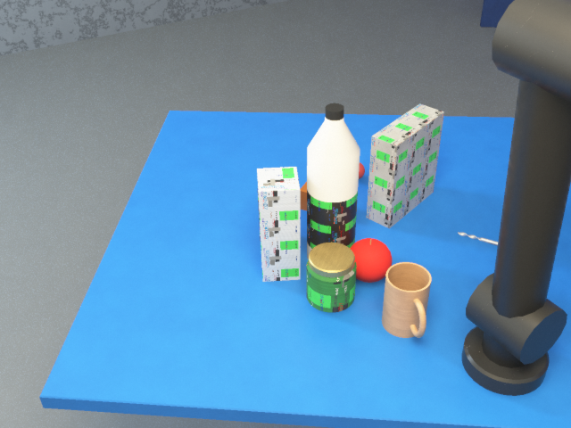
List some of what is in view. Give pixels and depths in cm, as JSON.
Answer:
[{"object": "bottle", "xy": [332, 182], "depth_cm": 112.8}, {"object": "mug", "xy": [403, 303], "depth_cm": 106.9}, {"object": "jar", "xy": [331, 277], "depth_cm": 111.3}, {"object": "box", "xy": [403, 164], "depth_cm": 128.0}]

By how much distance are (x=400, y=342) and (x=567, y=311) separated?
0.30 m

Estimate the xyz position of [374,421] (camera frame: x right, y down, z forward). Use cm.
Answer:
(12.9, 30.1, 99.3)

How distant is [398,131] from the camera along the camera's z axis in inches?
49.99

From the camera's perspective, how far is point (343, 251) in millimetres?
1144

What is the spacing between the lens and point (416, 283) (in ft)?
3.69

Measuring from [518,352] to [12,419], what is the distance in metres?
1.35

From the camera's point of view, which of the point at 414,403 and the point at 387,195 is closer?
the point at 414,403

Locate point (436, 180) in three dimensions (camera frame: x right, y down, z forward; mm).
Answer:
(325, -72, 1476)

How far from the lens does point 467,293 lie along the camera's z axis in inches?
47.01

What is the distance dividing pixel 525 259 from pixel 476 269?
36.6 centimetres

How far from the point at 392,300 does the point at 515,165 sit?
34.4 cm

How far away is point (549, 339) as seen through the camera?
0.98m

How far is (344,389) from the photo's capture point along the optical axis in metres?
1.03

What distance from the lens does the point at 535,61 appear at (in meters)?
0.70

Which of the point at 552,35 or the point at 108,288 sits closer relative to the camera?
the point at 552,35

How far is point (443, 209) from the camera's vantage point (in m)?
1.39
